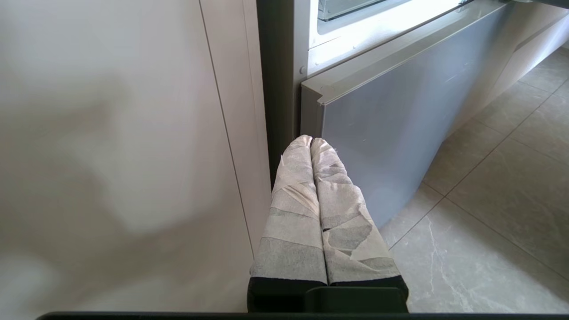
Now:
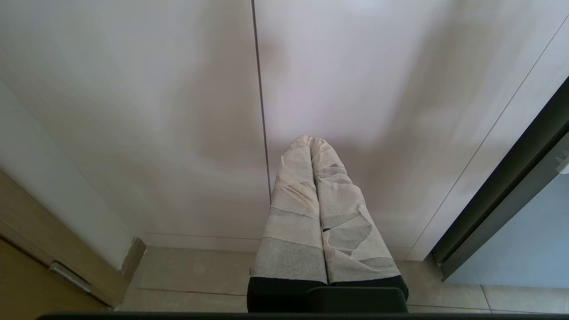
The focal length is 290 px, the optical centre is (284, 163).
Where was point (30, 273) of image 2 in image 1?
out of view
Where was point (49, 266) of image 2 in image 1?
out of view
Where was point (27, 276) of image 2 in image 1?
out of view
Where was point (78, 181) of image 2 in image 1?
out of view
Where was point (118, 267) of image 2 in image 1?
out of view
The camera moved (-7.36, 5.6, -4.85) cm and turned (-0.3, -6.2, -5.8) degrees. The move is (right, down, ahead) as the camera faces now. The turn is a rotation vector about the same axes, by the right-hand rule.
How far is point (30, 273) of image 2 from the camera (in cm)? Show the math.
Match in image 1: out of view, so can't triangulate
Estimated depth ~ 63.9 cm
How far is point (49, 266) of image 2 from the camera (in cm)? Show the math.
Match in image 1: out of view, so can't triangulate
Estimated depth ~ 67.8 cm
